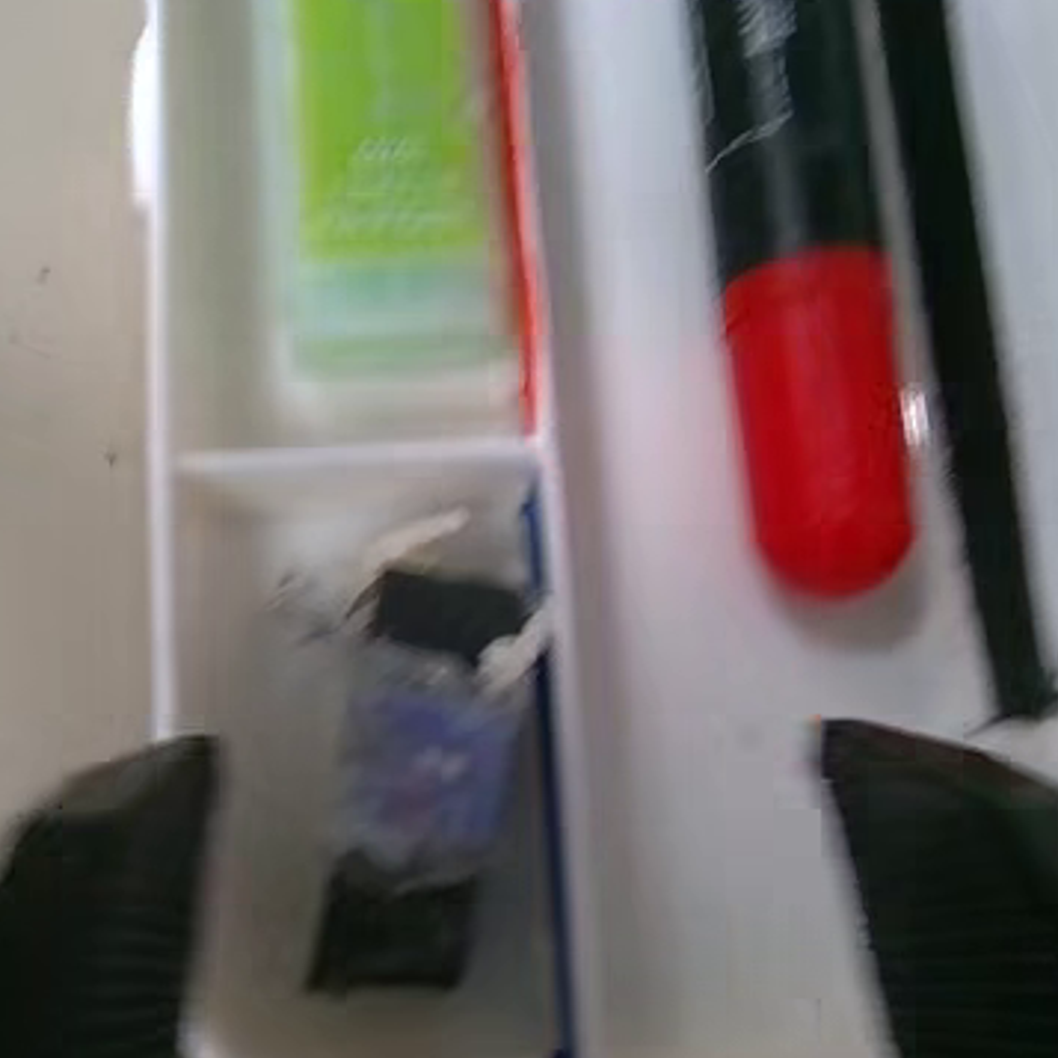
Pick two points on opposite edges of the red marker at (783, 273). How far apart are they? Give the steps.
Real size ≈ 1.7 cm
Opposite edges: (720, 280), (885, 262)
Apparent size = √((885 - 720)² + (280 - 262)²) = 166 px
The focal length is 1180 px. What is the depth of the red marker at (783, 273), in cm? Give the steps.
Distance from the camera = focal length · real size / apparent size = 1180 · 1.7 / 166 = 12.1 cm
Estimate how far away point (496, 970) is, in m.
0.119
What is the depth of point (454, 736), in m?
0.114
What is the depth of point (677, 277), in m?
0.133
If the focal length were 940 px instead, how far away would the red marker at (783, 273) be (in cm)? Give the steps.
Distance from the camera = focal length · real size / apparent size = 940 · 1.7 / 166 = 9.6 cm
